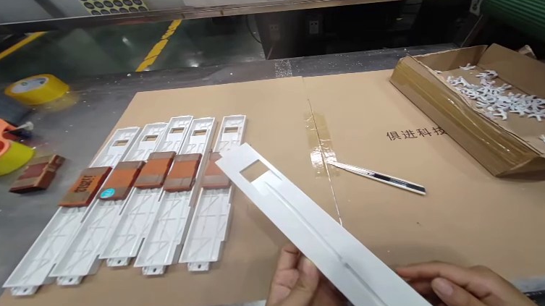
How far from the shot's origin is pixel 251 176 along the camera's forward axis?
0.996 feet

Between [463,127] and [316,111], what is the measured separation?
0.906ft

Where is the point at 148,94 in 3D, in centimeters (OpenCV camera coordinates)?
(-33.3, -21.4, 63.2)

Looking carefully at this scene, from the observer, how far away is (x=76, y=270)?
402 mm

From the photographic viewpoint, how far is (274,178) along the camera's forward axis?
0.929 feet

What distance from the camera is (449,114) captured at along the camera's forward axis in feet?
1.258

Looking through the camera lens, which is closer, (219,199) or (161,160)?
(219,199)

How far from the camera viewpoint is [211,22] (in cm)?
201.9

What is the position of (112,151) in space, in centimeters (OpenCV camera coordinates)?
(-32.1, -1.2, 52.1)

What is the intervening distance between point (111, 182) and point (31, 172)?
0.195 metres

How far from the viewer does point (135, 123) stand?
55.7 cm

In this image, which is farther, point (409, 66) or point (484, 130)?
point (409, 66)

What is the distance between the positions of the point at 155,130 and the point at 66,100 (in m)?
0.368

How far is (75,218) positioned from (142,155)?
149 millimetres

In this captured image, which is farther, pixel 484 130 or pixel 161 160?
pixel 161 160

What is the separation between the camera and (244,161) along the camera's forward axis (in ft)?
0.966

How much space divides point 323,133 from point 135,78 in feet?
1.991

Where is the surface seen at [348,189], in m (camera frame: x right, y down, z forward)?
(0.123, 0.075, 0.385)

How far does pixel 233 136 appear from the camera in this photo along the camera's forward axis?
0.483 m

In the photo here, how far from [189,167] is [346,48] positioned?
1541 mm

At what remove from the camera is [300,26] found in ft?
2.481
